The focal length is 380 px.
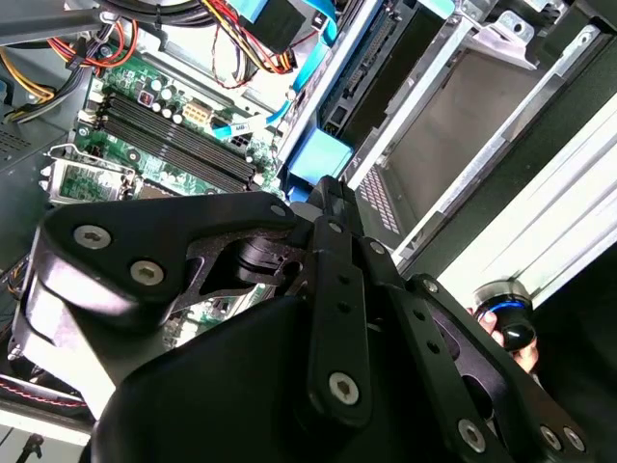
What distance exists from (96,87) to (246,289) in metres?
0.276

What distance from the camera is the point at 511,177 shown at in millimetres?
176

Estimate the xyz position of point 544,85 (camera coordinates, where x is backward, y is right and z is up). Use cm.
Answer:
(-16.0, 10.1, 6.1)

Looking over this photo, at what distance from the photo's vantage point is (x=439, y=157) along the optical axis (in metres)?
0.260

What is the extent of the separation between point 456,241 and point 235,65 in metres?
0.219

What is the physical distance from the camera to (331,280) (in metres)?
0.091

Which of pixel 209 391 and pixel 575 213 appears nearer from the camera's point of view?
pixel 209 391

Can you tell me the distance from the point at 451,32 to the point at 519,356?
38.4 centimetres

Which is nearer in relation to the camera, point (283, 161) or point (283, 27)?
point (283, 27)

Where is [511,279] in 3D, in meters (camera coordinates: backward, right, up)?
(-0.429, 0.231, -0.056)

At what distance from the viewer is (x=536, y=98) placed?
0.163 m

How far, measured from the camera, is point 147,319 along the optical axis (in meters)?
0.070

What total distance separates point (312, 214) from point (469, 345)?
0.218ft

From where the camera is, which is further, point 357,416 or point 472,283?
point 472,283

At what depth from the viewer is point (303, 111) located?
189mm

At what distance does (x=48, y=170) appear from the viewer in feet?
1.031

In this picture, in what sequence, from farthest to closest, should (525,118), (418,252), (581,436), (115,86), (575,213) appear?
(575,213)
(115,86)
(418,252)
(525,118)
(581,436)

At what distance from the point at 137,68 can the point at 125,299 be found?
0.289 meters

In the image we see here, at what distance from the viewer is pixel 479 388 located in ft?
0.340

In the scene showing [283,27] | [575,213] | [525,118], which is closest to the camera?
[283,27]

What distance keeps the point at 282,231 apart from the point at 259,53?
6.96 inches

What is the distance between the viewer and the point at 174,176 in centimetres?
34.6

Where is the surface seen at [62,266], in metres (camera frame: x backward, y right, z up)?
(-0.066, -0.043, -0.006)
